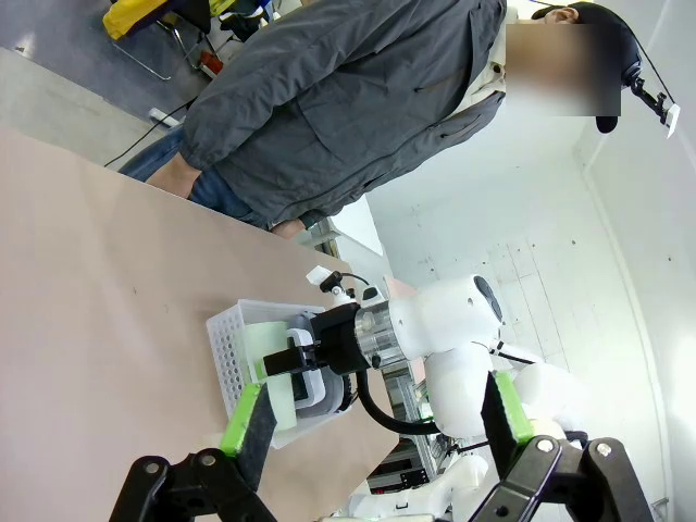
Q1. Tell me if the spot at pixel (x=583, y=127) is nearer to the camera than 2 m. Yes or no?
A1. No.

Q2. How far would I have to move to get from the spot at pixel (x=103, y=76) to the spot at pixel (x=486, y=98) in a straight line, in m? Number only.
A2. 2.19

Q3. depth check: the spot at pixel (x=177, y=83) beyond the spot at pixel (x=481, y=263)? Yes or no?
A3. No.

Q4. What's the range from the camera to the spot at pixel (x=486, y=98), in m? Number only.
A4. 0.68

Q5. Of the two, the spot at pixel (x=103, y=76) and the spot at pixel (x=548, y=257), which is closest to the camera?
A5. spot at pixel (x=103, y=76)

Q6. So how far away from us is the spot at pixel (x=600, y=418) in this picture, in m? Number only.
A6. 3.29

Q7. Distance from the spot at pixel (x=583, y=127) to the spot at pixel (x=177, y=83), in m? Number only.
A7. 3.63

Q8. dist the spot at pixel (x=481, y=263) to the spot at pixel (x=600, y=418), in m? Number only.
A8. 2.09

